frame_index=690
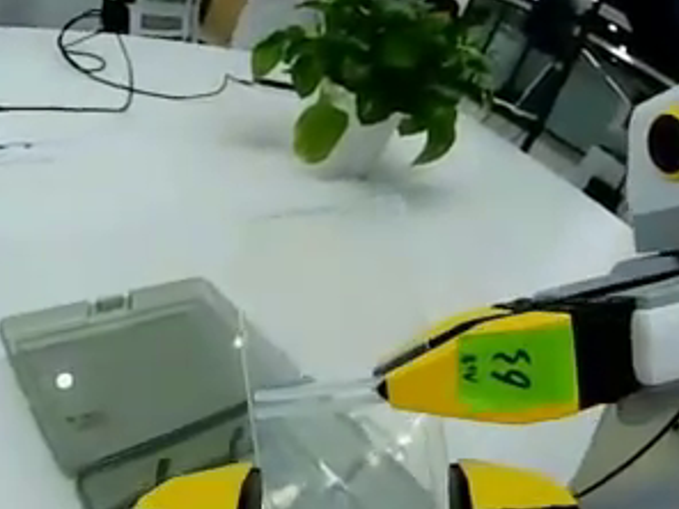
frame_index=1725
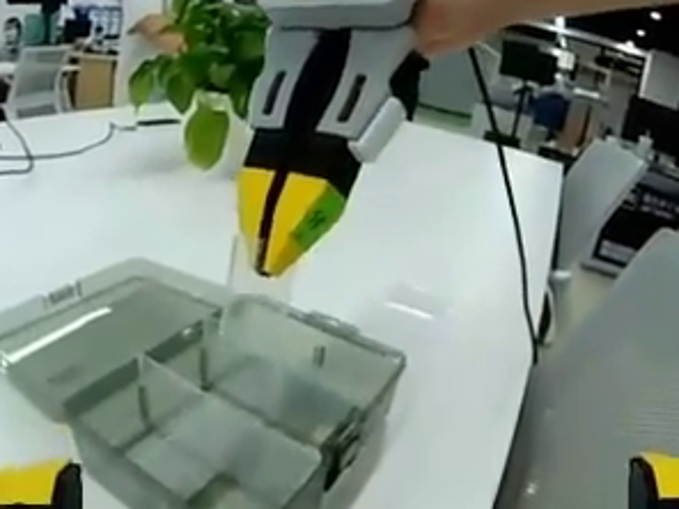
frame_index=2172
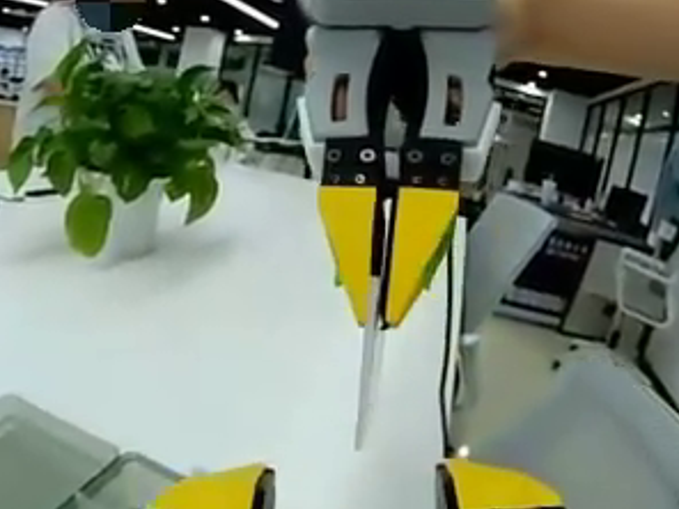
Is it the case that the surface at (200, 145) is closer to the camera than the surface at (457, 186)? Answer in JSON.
{"answer": false}

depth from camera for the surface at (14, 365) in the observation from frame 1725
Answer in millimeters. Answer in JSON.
{"answer_mm": 230}

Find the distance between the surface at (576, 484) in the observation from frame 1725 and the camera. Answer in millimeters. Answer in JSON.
{"answer_mm": 219}

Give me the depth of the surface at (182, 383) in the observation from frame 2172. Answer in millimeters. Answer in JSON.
{"answer_mm": 419}

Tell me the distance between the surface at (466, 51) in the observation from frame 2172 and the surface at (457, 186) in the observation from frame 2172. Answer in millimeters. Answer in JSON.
{"answer_mm": 65}

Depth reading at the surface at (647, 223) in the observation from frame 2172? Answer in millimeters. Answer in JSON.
{"answer_mm": 2822}

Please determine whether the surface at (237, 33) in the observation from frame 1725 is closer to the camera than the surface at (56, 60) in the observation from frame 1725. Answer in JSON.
{"answer": true}

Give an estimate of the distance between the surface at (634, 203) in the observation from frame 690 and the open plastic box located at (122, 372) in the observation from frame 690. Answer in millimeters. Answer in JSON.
{"answer_mm": 283}

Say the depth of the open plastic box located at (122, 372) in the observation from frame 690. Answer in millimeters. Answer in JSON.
{"answer_mm": 262}

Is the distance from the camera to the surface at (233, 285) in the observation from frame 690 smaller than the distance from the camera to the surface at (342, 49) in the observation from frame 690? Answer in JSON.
{"answer": true}

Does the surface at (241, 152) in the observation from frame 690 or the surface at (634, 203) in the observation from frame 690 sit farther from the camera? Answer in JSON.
{"answer": "surface at (241, 152) in the observation from frame 690"}

